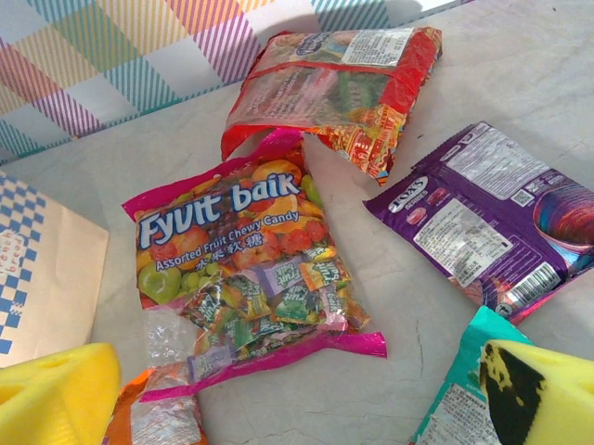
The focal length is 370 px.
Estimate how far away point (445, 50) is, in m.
0.42
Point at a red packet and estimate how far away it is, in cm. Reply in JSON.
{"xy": [339, 84], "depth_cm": 37.1}
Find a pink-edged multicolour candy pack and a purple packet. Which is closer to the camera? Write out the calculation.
Pink-edged multicolour candy pack: at (246, 278), depth ≈ 31.5 cm
Purple packet: at (487, 219), depth ≈ 28.5 cm
Compare the depths: 28.5 < 31.5
Answer: purple packet
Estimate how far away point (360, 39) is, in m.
0.40
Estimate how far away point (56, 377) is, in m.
0.07
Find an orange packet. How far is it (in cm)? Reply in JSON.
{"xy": [140, 428], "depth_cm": 31.2}
